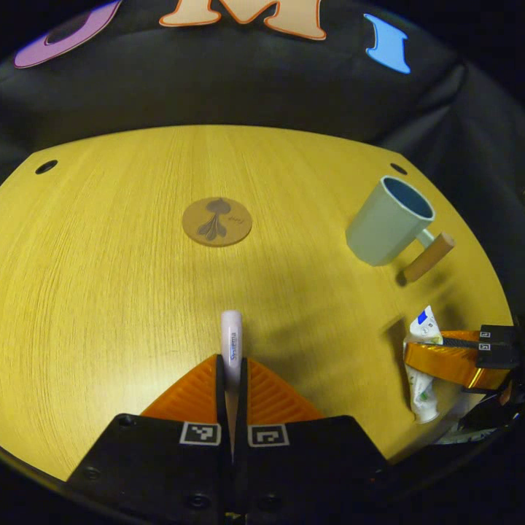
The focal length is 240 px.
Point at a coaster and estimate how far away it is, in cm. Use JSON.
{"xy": [217, 219], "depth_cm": 28.9}
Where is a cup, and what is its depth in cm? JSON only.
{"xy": [396, 216], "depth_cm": 19.4}
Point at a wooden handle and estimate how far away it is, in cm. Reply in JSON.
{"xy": [437, 249], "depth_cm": 17.4}
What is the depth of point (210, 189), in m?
0.330
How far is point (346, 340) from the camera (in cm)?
21.4
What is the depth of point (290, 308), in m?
0.230
